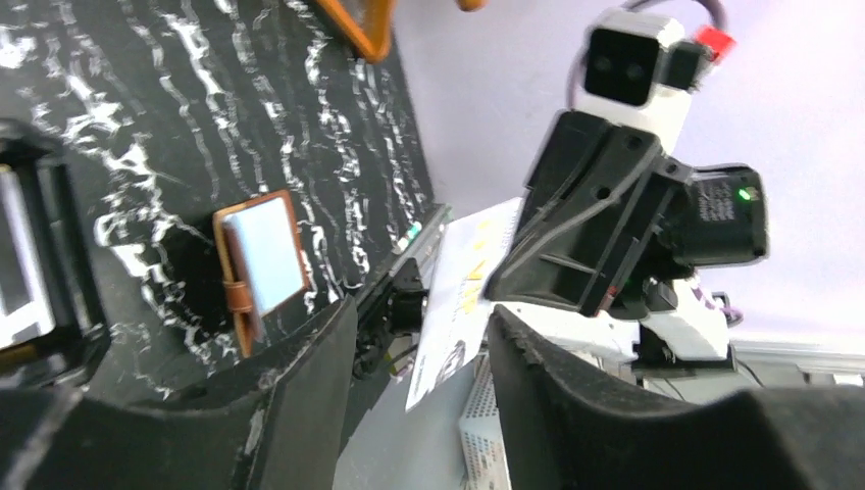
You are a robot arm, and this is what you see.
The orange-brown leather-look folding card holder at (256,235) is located 11.3 inches from the end effector's fingertips.
